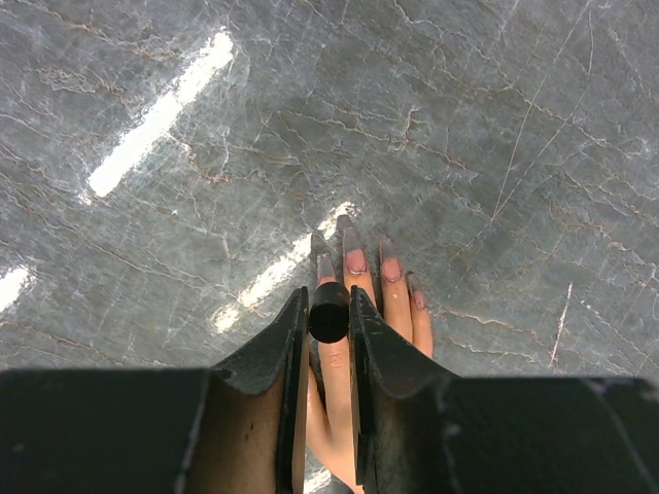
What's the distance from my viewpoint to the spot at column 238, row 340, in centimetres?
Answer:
The spot at column 238, row 340 sits about 23.0 cm away.
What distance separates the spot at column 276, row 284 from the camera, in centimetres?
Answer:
Roughly 21.8 cm from the viewpoint.
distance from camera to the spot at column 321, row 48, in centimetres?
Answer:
The camera is 17.3 cm from the spot at column 321, row 48.
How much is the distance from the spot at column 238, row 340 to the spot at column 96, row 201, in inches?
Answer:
About 4.0 in, straight-line.
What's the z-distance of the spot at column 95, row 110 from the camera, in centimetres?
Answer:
Roughly 17.0 cm.
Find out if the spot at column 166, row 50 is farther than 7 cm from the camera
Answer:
Yes.
